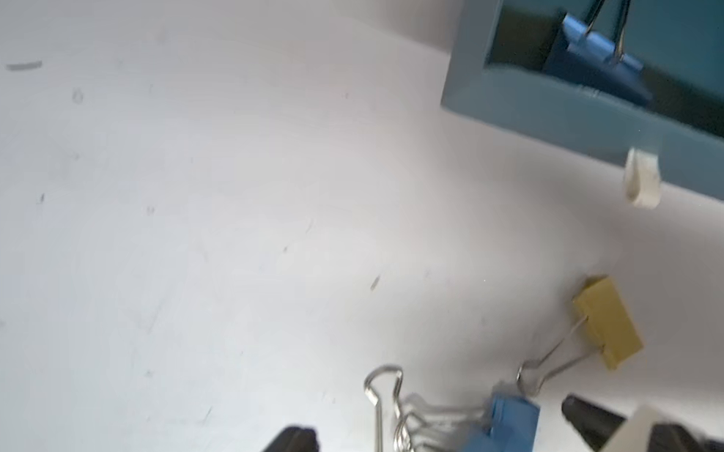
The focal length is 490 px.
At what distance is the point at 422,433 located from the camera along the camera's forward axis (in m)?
0.295

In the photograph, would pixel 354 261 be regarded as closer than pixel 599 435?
No

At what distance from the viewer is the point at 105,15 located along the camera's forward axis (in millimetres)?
277

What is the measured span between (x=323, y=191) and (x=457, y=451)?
161mm

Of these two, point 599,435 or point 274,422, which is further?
point 274,422

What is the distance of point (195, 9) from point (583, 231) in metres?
0.263

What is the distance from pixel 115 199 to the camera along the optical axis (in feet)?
0.909

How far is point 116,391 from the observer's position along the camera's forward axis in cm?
27.6

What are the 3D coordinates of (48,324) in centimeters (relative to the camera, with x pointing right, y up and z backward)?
(-13.6, -3.9, -27.3)

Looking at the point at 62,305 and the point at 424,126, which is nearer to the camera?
the point at 62,305

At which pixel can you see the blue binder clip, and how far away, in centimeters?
(597,63), 20.6 centimeters

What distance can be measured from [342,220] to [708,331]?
277 millimetres

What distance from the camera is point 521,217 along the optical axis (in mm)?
306

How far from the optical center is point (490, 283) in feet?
0.992

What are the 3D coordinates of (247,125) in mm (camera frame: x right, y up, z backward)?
(-58, 52, -285)

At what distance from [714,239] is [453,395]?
0.745ft

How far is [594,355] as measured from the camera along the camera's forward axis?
0.312 meters

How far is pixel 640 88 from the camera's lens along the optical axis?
209 mm
